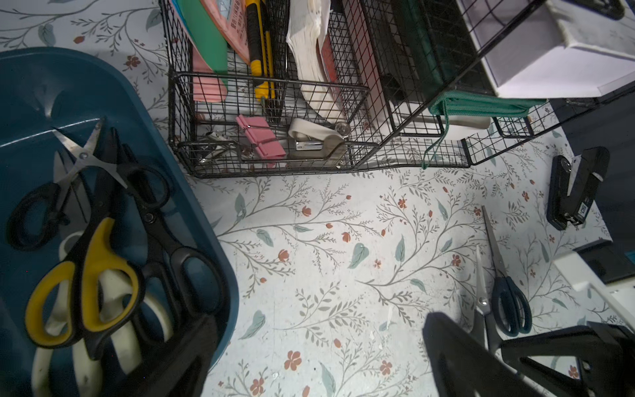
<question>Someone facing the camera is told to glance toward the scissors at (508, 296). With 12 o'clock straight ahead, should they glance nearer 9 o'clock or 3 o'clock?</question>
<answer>9 o'clock.</answer>
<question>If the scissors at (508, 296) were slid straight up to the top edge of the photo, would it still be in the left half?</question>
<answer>No.</answer>
